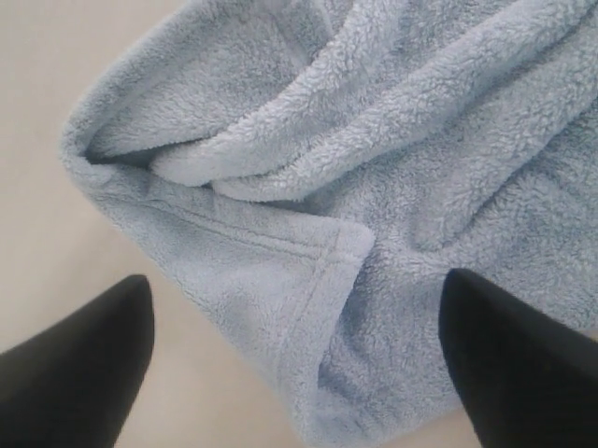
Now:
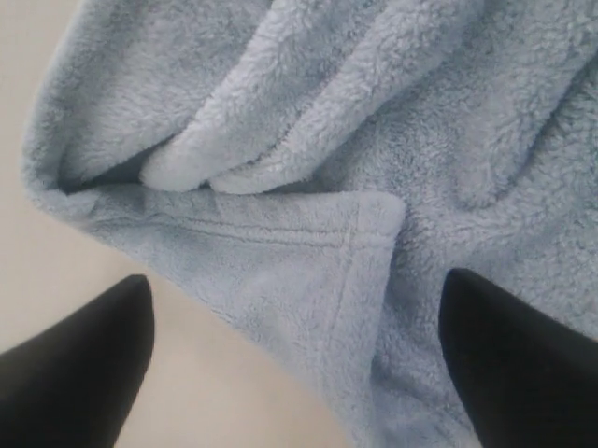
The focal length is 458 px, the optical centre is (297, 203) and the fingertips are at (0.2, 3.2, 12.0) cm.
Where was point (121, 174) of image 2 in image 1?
[135, 159]
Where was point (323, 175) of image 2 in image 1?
[313, 200]
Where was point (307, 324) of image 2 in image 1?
[275, 314]
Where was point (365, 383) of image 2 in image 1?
[316, 366]
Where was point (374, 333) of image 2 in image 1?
[331, 329]
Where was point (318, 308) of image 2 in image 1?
[288, 303]
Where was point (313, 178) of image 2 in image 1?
[304, 201]
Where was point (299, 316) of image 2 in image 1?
[270, 307]
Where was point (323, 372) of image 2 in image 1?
[282, 354]
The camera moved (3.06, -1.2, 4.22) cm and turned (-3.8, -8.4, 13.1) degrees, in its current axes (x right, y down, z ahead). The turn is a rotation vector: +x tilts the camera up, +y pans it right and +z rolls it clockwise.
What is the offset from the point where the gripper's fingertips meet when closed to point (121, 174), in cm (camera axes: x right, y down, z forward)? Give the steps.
Match in image 1: (135, 159)
Lens distortion: small
Without the rotation = (135, 159) rotated by (3.8, 8.4, -13.1) degrees = (197, 160)
Shift in x = 197 − 121 = 76 px
Pixels from centre = 197 − 297 = -100 px
Depth = (focal length × move right − pixels from centre × move ahead) ÷ shift = (458 × 3.06 − (-100) × 4.22) ÷ 76 = (1401.48 − (-422)) ÷ 76 = 1823.48 ÷ 76 = 24.0 cm
Right of the camera = (x − centre x) × depth ÷ focal length = (121 − 297) × 24.0 ÷ 458 = -9.2 cm
Down from the camera = (y − centre y) × depth ÷ focal length = (174 − 203) × 24.0 ÷ 458 = -1.5 cm
Offset = (right, down, depth) − fingertips = (-9.2, -1.5, 24.0) − (0.2, 3.2, 12.0) = (-9.4, -4.7, 12.0) cm
If I closed now, would that point be between the fingertips? no
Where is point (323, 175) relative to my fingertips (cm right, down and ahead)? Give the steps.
Match in image 1: (313, 200)
Lens distortion: small
Without the rotation = (313, 200) rotated by (3.8, 8.4, -13.1) degrees = (376, 158)
Shift in x = 376 − 323 = 53 px
Pixels from centre = 376 − 297 = 79 px
Depth = (focal length × move right − pixels from centre × move ahead) ÷ shift = (458 × 3.06 − 79 × 4.22) ÷ 53 = (1401.48 − 333.38) ÷ 53 = 1068.1 ÷ 53 = 20.2 cm
Right of the camera = (x − centre x) × depth ÷ focal length = (323 − 297) × 20.2 ÷ 458 = 1.1 cm
Down from the camera = (y − centre y) × depth ÷ focal length = (175 − 203) × 20.2 ÷ 458 = -1.2 cm
Offset = (right, down, depth) − fingertips = (1.1, -1.2, 20.2) − (0.2, 3.2, 12.0) = (0.9, -4.4, 8.2) cm
If I closed now, would that point be between the fingertips? no
